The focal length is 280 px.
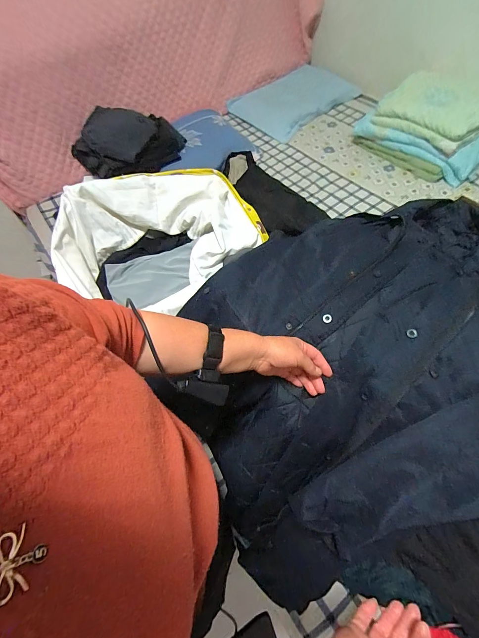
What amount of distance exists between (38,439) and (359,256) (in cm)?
56.8

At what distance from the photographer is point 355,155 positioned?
4.566 feet

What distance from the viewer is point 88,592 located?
162 millimetres

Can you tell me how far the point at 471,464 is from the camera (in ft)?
1.352

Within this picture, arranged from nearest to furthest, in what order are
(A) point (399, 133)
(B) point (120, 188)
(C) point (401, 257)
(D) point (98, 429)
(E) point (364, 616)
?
(D) point (98, 429) < (E) point (364, 616) < (C) point (401, 257) < (B) point (120, 188) < (A) point (399, 133)

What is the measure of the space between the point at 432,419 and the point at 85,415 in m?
0.466

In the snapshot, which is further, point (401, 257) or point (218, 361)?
point (401, 257)

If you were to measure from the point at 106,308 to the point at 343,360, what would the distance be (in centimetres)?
37.7

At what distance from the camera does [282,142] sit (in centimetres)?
147.3

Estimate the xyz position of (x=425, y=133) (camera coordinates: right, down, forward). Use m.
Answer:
(0.799, -0.799, 1.210)

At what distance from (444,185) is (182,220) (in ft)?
3.918

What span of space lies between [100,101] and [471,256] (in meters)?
1.457

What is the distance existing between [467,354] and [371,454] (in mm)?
218

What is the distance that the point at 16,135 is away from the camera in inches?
43.73

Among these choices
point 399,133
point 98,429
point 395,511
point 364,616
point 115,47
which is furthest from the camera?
point 399,133

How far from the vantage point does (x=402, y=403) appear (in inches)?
17.30

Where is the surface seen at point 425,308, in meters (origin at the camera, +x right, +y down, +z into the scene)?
(0.308, -0.018, 0.465)

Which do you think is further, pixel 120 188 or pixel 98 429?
pixel 120 188

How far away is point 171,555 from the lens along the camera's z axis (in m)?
0.207

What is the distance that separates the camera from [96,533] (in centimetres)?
17.9

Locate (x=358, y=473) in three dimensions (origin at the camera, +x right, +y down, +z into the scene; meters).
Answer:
(0.186, 0.241, 0.440)

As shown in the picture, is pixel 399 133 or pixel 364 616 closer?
pixel 364 616

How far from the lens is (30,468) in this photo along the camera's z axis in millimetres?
166
